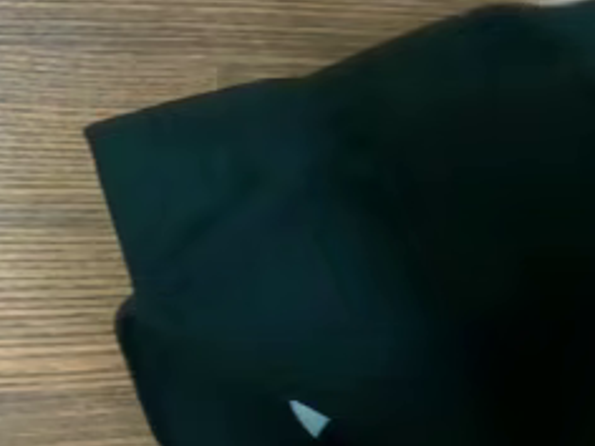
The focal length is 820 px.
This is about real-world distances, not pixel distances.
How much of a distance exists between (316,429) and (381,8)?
5.35 inches

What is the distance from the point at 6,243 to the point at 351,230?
0.335 feet

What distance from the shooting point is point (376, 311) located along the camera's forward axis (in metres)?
0.248

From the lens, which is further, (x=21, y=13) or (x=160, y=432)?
(x=160, y=432)

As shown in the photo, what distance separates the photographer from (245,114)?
0.250 metres

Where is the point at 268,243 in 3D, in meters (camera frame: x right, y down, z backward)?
(-0.009, 0.006, -0.253)

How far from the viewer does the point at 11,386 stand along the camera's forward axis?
245 mm

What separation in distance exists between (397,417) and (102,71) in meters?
0.136

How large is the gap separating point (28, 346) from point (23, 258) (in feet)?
0.089

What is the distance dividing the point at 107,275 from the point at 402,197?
3.63 inches

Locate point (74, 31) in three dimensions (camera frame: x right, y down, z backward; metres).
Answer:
(-0.063, -0.054, -0.237)

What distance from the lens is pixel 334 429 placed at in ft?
0.852

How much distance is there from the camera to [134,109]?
0.804 ft

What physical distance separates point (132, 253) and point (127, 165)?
2.7cm

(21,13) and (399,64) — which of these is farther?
(399,64)

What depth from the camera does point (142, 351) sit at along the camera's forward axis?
0.253m

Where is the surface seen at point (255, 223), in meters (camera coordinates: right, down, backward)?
(-0.013, 0.000, -0.253)

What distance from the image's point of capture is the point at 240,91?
25.2 centimetres

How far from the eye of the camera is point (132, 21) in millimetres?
241

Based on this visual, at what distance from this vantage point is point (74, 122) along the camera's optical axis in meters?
0.240
